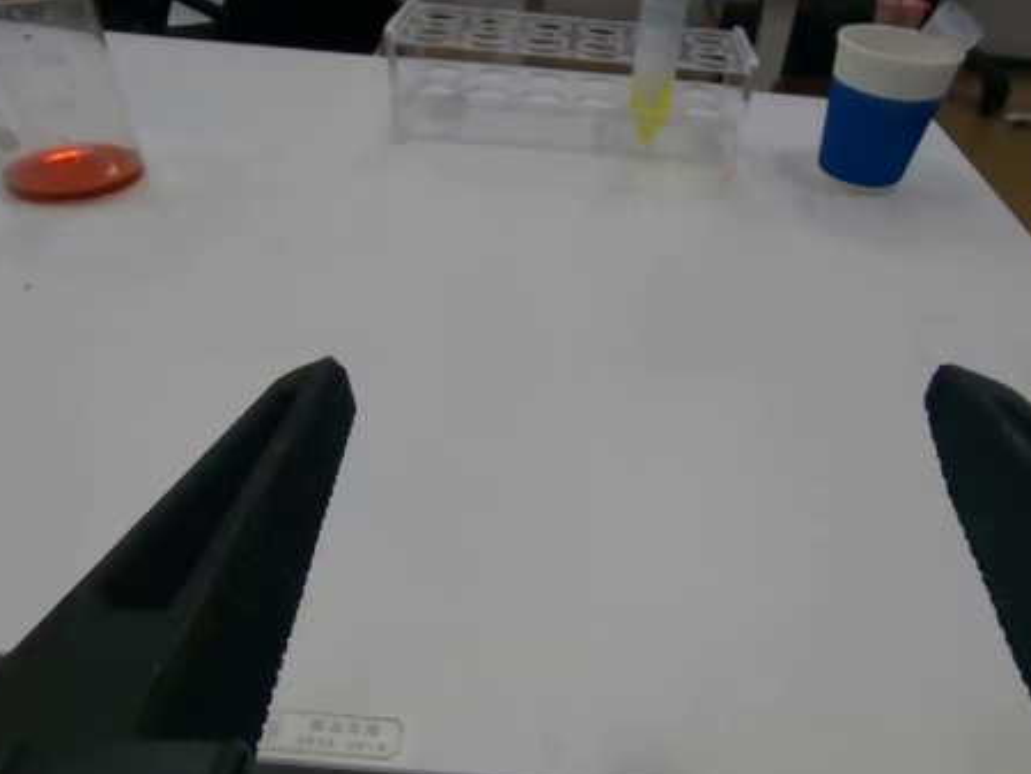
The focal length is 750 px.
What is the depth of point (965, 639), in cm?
25.4
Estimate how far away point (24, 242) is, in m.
0.394
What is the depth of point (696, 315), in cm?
38.5
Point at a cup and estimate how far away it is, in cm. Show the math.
Position in the image: (898, 65)
Endpoints: (830, 99), (932, 116)
Span in pixels = sqrt((932 - 830)**2 + (116 - 99)**2) = 103 px
True span ~ 6.3 cm
Depth = focal length * true span / span in pixels = 750 * 6.3 / 103 = 45.9 cm
